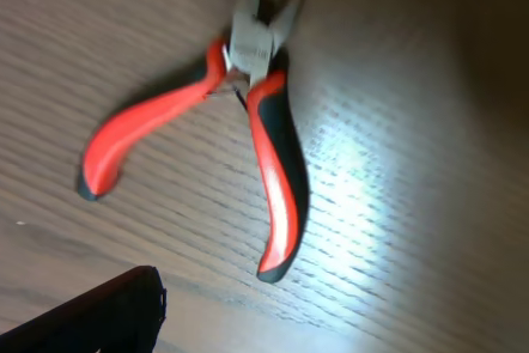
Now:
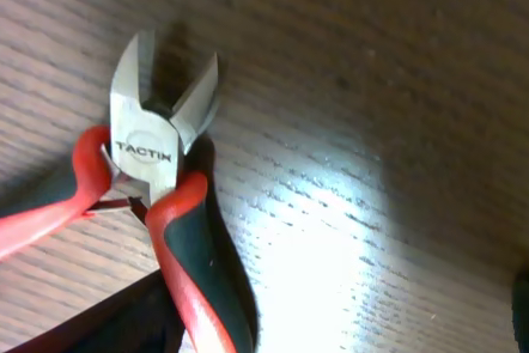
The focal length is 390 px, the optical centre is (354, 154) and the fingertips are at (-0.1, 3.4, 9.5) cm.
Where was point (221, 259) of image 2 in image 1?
[287, 137]
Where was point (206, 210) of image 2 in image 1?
[282, 98]
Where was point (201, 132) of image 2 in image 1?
[284, 41]
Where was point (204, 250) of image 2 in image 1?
[279, 125]
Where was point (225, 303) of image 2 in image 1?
[290, 168]
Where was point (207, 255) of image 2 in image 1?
[280, 130]
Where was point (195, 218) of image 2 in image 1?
[276, 100]
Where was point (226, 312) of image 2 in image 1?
[289, 172]
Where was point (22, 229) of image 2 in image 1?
[167, 105]
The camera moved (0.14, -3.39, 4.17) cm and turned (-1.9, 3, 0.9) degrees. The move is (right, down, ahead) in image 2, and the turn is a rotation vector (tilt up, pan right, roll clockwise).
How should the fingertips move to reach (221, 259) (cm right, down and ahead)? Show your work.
In image 1: (287, 137)
Lens distortion: small
With the camera's turn undone = (287, 137) rotated by (1.9, -3, -0.9) degrees = (265, 125)
Shift in y = 125 - 259 = -134 px
Pixels from centre = 125 - 154 = -29 px
Depth = (focal length · move down - pixels from centre · move ahead) / shift = (390 · (-3.39) - (-29) · 4.17) / (-134) = (-1322.1 - (-120.93)) / (-134) = -1201.17 / (-134) = 9.0 cm
Right of the camera = (x - centre x) · depth / focal length = (221 - 354) · 9.0 / 390 = -3.1 cm
Down from the camera = (y - centre y) · depth / focal length = (259 - 154) · 9.0 / 390 = 2.4 cm
From the fingertips = (right, down, depth) - fingertips = (-3.1, 2.4, 9.0) - (-0.1, 3.4, 9.5) = (-3.0, -1.0, -0.5) cm
Between the fingers? maybe
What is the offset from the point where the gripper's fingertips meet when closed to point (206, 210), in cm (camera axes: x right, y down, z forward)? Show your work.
In image 1: (282, 98)
Lens distortion: small
With the camera's turn undone = (282, 98) rotated by (1.9, -3, -0.9) degrees = (259, 85)
Shift in y = 85 - 210 = -125 px
Pixels from centre = 85 - 154 = -69 px
Depth = (focal length · move down - pixels from centre · move ahead) / shift = (390 · (-3.39) - (-69) · 4.17) / (-125) = (-1322.1 - (-287.73)) / (-125) = -1034.37 / (-125) = 8.3 cm
Right of the camera = (x - centre x) · depth / focal length = (206 - 354) · 8.3 / 390 = -3.1 cm
Down from the camera = (y - centre y) · depth / focal length = (210 - 154) · 8.3 / 390 = 1.2 cm
From the fingertips = (right, down, depth) - fingertips = (-3.1, 1.2, 8.3) - (-0.1, 3.4, 9.5) = (-3.0, -2.2, -1.2) cm
Between the fingers? no
